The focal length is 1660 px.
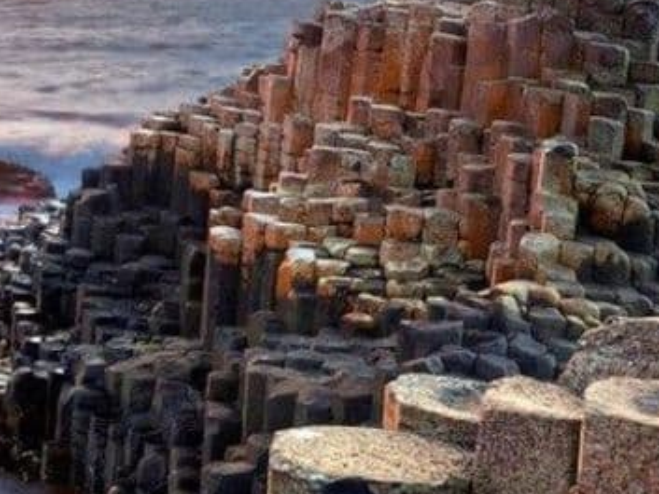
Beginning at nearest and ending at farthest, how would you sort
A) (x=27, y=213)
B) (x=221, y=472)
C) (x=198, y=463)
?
(x=221, y=472) < (x=198, y=463) < (x=27, y=213)

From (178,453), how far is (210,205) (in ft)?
20.5

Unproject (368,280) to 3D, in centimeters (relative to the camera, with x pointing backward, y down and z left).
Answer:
(-1259, 26, -29)

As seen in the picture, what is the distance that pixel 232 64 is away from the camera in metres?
70.0

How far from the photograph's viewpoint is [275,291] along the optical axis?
13.4 metres

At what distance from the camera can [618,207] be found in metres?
12.9

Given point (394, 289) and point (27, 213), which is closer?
point (394, 289)

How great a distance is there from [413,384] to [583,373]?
1.08 metres

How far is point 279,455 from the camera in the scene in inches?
253

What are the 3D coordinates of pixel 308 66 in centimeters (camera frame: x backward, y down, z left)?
(-1761, -190, 22)

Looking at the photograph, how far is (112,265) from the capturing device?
17.2m

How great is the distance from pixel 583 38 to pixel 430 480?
31.8ft

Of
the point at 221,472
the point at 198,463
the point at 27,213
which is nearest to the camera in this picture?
the point at 221,472

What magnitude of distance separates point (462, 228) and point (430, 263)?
19.0 inches

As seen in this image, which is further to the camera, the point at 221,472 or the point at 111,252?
the point at 111,252

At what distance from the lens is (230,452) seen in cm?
1061

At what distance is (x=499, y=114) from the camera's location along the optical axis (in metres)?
15.1

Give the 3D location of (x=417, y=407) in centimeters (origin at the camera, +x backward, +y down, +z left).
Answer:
(-700, 68, -37)

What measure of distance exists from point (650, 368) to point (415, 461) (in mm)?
957

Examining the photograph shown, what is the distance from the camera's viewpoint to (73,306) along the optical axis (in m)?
16.9

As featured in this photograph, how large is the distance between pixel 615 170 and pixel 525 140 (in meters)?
0.80

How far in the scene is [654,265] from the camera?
41.3 ft

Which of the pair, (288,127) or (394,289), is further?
(288,127)
